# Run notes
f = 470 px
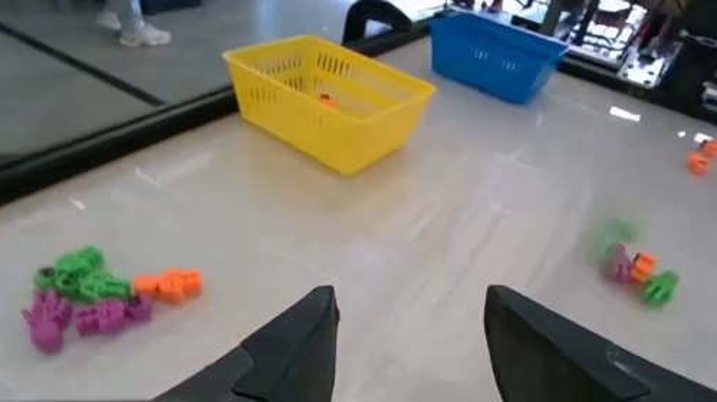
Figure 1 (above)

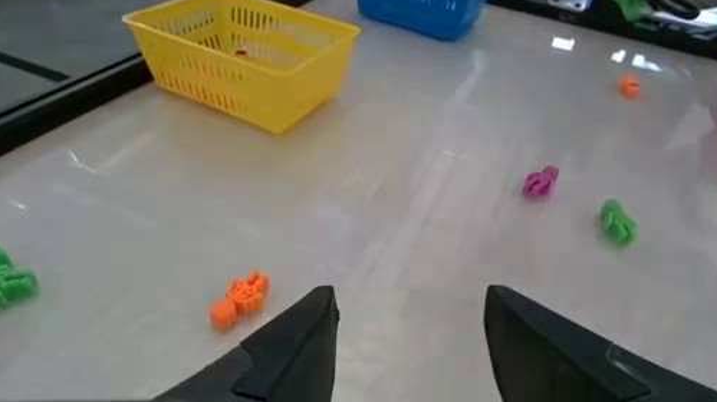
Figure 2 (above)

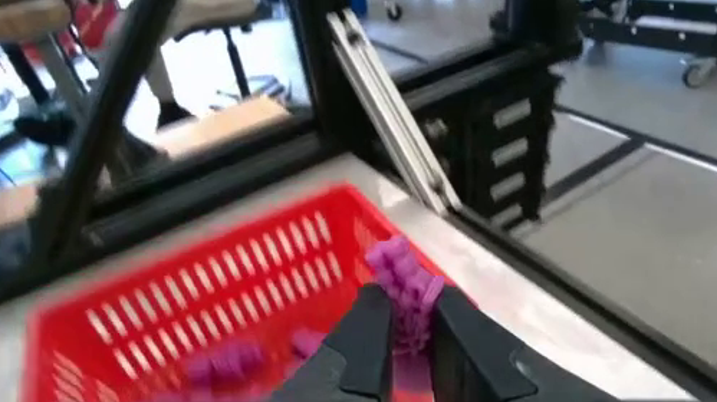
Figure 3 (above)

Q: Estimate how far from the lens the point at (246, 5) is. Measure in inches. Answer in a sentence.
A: The camera is separated from the point at (246, 5) by 62 in.
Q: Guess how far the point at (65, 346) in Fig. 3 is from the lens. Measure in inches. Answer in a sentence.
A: The distance from the camera to the point at (65, 346) in Fig. 3 comes out to 7 in.
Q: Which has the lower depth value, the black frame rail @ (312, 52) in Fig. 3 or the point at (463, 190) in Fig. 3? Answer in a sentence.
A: Between the point at (463, 190) in Fig. 3 and the black frame rail @ (312, 52) in Fig. 3, the nearer to the camera turns out to be the black frame rail @ (312, 52) in Fig. 3.
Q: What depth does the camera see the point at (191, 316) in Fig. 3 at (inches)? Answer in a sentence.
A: The point at (191, 316) in Fig. 3 sits 8 in from the camera.
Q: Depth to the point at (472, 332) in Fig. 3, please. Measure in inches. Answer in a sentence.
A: The camera depth at the point at (472, 332) in Fig. 3 is 3 in.
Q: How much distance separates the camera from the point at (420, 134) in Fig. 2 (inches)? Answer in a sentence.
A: From where the picture was taken, the point at (420, 134) in Fig. 2 is about 16 in away.
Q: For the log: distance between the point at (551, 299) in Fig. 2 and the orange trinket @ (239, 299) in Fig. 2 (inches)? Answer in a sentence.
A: Measured in 3D, the distance from the point at (551, 299) in Fig. 2 to the orange trinket @ (239, 299) in Fig. 2 is 7 in.
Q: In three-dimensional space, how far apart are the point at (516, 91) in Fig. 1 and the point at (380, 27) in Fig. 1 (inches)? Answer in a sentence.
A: The segment joining the point at (516, 91) in Fig. 1 and the point at (380, 27) in Fig. 1 has a length of 9 in.
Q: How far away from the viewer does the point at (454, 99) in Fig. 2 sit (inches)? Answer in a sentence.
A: Seen from the camera, the point at (454, 99) in Fig. 2 lies at a depth of 18 in.
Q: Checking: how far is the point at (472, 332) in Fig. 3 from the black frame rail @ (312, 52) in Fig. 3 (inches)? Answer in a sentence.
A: The Euclidean distance from the point at (472, 332) in Fig. 3 to the black frame rail @ (312, 52) in Fig. 3 measures 11 in.
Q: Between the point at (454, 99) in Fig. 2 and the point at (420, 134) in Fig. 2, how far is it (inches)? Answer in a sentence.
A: From the point at (420, 134) in Fig. 2 to the point at (454, 99) in Fig. 2 it is 3 in.
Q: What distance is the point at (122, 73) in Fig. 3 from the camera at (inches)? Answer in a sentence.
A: Seen from the camera, the point at (122, 73) in Fig. 3 lies at a depth of 12 in.
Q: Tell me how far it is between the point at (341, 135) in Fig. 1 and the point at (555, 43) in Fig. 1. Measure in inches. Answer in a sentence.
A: A straight line from the point at (341, 135) in Fig. 1 to the point at (555, 43) in Fig. 1 would be 15 in long.
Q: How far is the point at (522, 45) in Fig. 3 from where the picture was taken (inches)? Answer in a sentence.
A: From where the picture was taken, the point at (522, 45) in Fig. 3 is about 18 in away.
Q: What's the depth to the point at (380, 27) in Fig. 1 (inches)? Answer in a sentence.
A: The estimated depth of the point at (380, 27) in Fig. 1 from the camera is 27 in.
